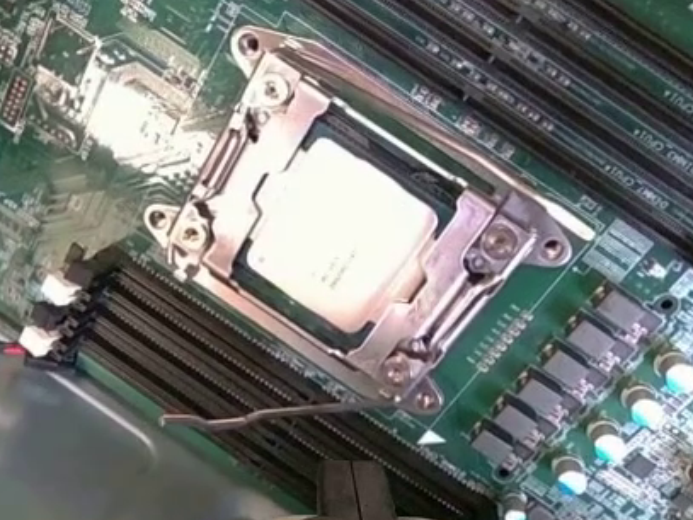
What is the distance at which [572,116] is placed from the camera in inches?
6.57

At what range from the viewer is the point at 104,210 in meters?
0.201

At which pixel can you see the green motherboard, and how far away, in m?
[642,111], 0.164 m

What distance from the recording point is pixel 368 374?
0.195 m

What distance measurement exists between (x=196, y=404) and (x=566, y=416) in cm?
11.3

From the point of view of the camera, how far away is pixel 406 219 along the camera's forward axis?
0.177m

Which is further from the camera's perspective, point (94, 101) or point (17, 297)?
point (17, 297)

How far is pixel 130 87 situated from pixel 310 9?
0.056 meters

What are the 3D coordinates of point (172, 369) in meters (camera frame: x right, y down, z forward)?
(-0.055, 0.035, 0.208)

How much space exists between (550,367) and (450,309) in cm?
3.1

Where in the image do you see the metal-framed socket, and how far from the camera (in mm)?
(489, 249), 177 mm

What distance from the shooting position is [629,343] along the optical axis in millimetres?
183

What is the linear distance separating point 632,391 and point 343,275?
0.278 ft

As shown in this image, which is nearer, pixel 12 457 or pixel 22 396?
pixel 12 457

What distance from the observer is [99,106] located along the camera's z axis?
0.630 feet

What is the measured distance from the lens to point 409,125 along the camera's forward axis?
0.575 feet

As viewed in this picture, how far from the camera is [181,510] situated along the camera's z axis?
0.656 feet

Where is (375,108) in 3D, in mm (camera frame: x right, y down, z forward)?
(7, -38, 175)
